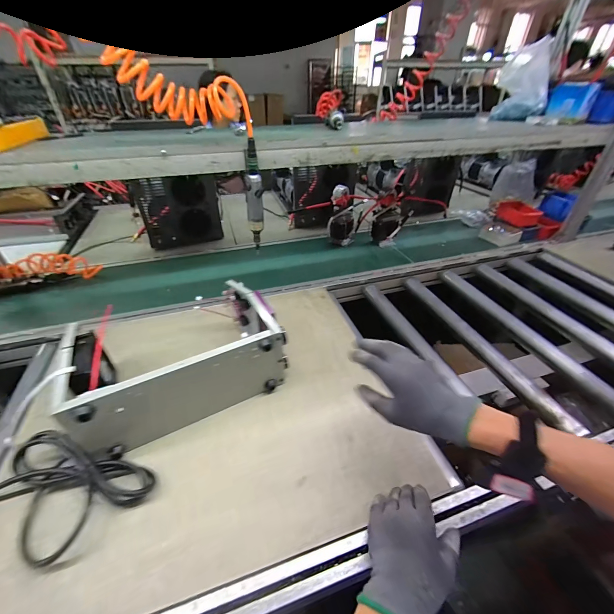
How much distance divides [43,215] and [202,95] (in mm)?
1369

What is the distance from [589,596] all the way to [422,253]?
110.0 centimetres

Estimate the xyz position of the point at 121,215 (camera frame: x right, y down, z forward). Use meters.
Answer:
(-0.886, -0.438, 1.396)

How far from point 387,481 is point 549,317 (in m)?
0.828

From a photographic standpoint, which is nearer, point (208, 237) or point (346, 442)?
point (346, 442)

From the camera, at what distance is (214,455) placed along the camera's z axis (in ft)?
1.628

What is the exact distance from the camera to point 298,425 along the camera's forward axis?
54.1cm

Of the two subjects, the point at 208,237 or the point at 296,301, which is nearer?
the point at 296,301

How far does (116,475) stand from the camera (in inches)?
17.95

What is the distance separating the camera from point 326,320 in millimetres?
780

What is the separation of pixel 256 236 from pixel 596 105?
1.159 m

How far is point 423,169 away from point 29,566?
1662 mm

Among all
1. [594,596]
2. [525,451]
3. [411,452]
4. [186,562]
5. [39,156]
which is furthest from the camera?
[594,596]

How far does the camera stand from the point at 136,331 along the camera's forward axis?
72.5 cm

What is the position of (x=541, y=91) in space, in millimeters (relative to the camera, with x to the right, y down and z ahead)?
(776, -711, 965)

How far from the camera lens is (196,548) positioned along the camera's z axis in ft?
1.357

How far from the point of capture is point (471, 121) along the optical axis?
109.7cm

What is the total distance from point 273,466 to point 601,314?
115.5 centimetres

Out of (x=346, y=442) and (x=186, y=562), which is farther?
(x=346, y=442)

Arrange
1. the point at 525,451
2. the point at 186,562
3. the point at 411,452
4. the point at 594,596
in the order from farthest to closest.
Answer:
1. the point at 594,596
2. the point at 411,452
3. the point at 186,562
4. the point at 525,451

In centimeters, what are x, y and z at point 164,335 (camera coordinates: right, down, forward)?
(-36.7, 7.2, 75.1)

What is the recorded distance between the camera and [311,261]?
41.51 inches

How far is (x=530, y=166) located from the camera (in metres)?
1.244
